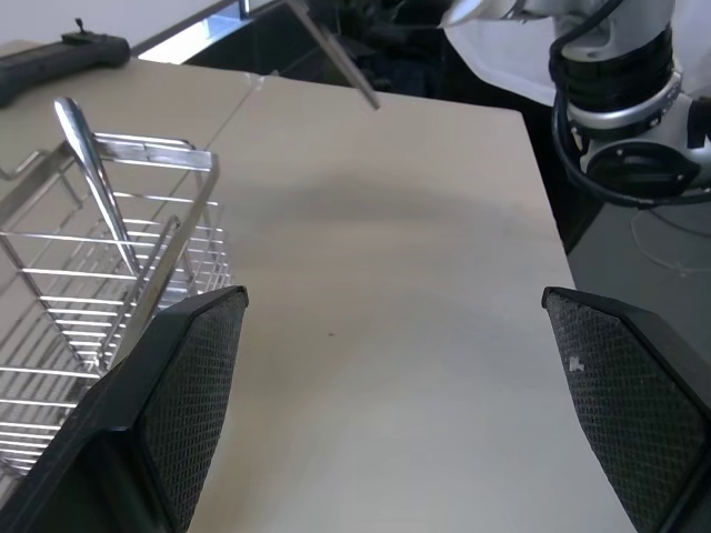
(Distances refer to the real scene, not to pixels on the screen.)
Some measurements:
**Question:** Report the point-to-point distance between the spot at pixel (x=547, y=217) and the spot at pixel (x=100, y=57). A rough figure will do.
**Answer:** 632 mm

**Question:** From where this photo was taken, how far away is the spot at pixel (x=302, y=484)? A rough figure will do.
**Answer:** 251 mm

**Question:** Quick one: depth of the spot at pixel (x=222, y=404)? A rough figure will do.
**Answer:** 87 mm

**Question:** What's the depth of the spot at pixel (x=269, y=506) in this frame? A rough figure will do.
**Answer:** 241 mm

